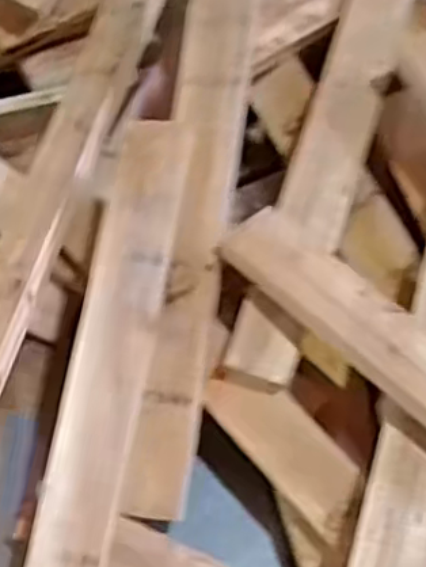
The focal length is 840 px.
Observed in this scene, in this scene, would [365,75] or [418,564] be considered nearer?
[418,564]

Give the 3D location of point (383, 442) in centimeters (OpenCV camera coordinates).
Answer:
(11.5, 10.8, 57.2)

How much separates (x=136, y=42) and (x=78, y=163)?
0.137 meters

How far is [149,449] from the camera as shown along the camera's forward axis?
601mm

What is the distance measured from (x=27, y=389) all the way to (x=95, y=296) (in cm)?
14.3

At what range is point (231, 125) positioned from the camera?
66.7cm

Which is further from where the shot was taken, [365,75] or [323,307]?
[365,75]

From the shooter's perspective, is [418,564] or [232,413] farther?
[232,413]

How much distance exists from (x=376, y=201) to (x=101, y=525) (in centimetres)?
33.8

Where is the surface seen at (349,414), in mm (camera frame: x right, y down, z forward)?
(108, 104, 670)

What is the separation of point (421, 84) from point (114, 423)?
1.174 feet

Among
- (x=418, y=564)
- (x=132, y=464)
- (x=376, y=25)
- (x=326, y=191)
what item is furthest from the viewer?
(x=376, y=25)

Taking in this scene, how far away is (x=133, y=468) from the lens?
596 millimetres

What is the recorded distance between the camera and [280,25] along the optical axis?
2.430 ft

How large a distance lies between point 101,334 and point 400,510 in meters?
0.235

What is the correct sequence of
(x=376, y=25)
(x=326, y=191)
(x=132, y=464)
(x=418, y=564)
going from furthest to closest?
(x=376, y=25), (x=326, y=191), (x=132, y=464), (x=418, y=564)

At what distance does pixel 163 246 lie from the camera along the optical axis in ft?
2.045

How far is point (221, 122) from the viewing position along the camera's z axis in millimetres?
663

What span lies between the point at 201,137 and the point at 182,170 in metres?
0.030

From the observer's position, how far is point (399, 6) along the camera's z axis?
753mm

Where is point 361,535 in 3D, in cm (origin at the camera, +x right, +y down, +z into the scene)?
(9.7, 16.4, 54.5)

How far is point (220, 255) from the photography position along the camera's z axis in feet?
2.054

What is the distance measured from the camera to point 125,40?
75.9 centimetres
